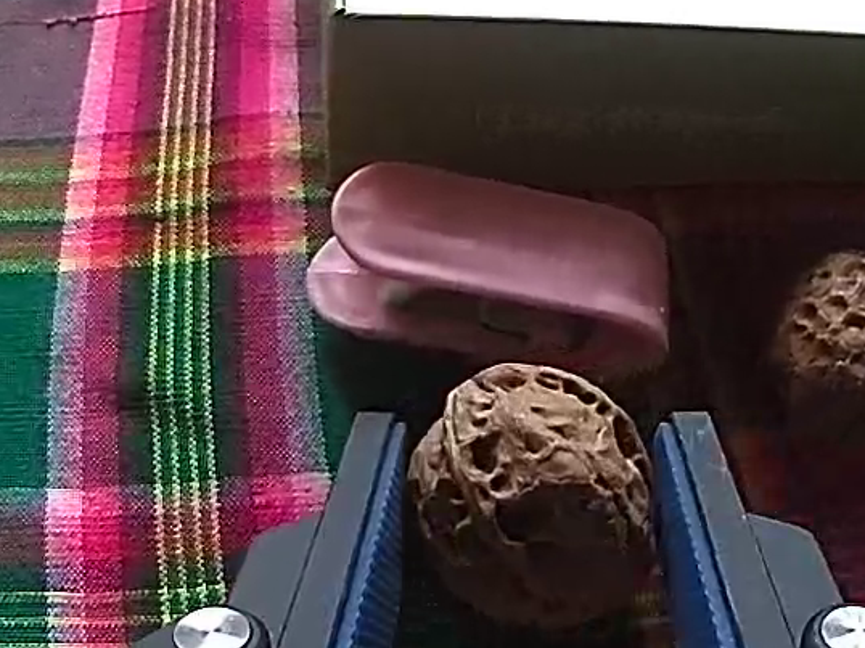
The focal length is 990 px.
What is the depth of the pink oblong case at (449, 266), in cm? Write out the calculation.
True size: about 4.4 cm
Opposite edges: (329, 242), (668, 311)
Size in the image = sqrt((668 - 329)^2 + (311 - 242)^2) = 346 px
Depth = focal length * true size / size in the image = 990 * 4.4 / 346 = 12.6 cm
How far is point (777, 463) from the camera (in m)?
0.137
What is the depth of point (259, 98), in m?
0.165
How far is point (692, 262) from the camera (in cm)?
15.8
